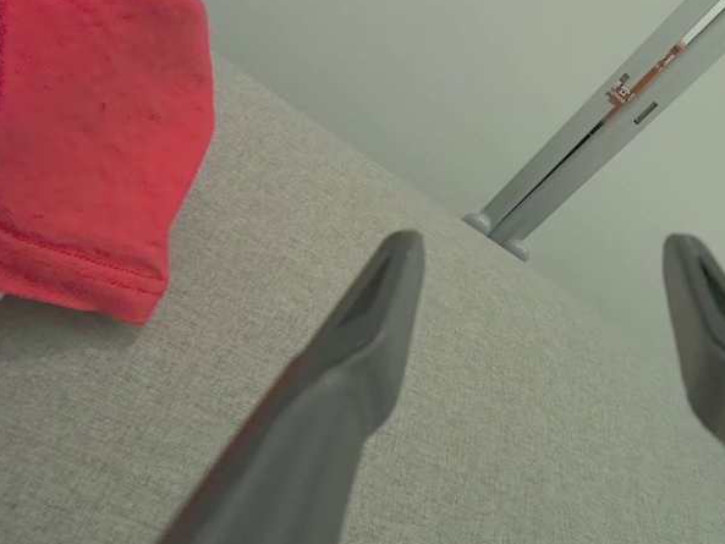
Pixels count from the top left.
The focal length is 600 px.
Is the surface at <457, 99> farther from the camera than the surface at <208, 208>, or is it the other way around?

The surface at <457, 99>

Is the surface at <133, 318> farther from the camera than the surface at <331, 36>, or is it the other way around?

The surface at <331, 36>

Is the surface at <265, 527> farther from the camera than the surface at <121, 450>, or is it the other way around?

The surface at <121, 450>

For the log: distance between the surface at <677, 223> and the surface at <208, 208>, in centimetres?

Approx. 63.3 cm

